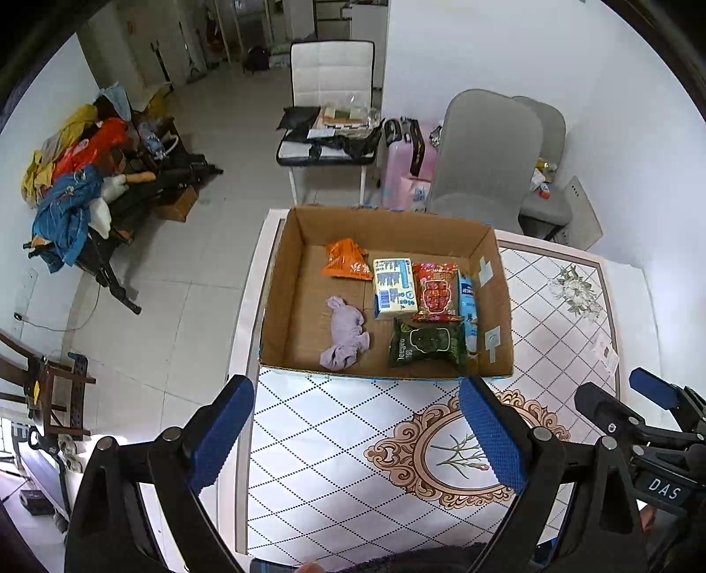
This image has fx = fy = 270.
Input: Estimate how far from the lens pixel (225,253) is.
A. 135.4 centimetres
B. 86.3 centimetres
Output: A
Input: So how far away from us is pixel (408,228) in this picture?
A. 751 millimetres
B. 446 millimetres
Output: B
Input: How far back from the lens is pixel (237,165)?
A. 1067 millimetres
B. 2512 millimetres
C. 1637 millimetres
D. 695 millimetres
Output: C
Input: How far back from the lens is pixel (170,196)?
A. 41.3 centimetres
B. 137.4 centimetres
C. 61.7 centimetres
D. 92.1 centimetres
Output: B
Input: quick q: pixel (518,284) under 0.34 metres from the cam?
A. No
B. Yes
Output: A
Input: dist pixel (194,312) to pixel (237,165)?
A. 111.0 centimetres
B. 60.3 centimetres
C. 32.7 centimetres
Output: A
